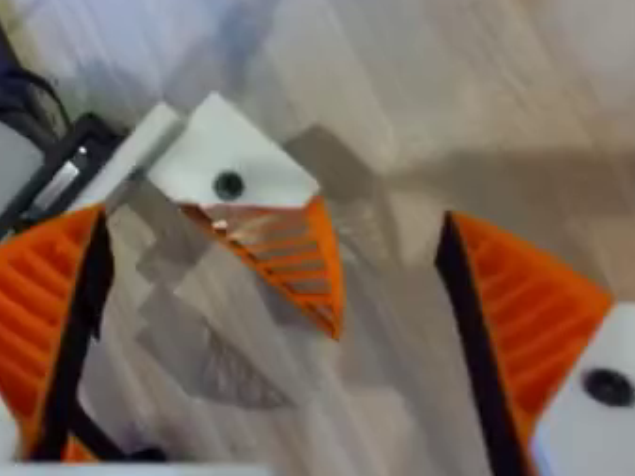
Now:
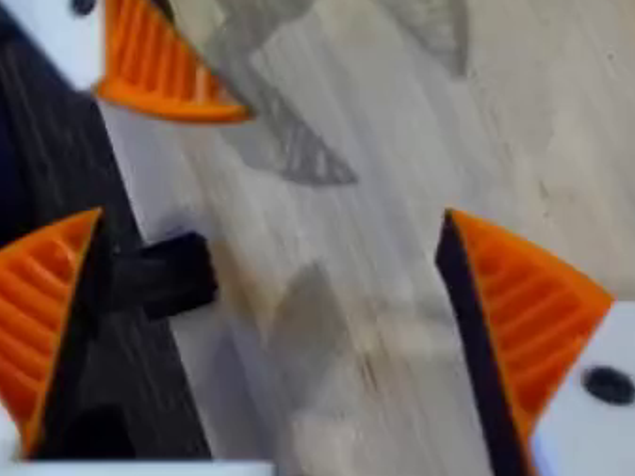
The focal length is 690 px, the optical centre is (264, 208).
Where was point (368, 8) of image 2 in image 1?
hidden
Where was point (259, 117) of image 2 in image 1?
[200, 335]
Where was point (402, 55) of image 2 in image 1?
hidden
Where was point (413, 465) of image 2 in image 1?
out of view
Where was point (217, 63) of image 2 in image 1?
[153, 282]
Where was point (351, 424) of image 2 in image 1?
out of view
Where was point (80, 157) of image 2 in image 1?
hidden
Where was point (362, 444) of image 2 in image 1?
out of view
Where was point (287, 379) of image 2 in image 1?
out of view
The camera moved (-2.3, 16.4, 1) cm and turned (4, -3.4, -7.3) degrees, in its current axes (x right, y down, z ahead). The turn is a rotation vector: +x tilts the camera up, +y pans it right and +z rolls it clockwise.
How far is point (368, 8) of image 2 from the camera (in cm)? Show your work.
Match in image 1: hidden, so can't triangulate
Depth by eye: about 40.9 cm
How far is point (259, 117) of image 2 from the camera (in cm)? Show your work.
Match in image 1: (200, 335)
Lens distortion: small
Without the rotation = (200, 335) rotated by (-4, 3.4, 7.3) degrees = (222, 378)
Parallax in y = 378 - 117 = 261 px
Pixels from centre = 378 - 208 = 170 px
Depth = (focal length * move down - pixels from centre * move ahead) / parallax = (690 * 16.4 - 170 * 1) / 261 = (11316 - 170) / 261 = 11146 / 261 = 42.7 cm
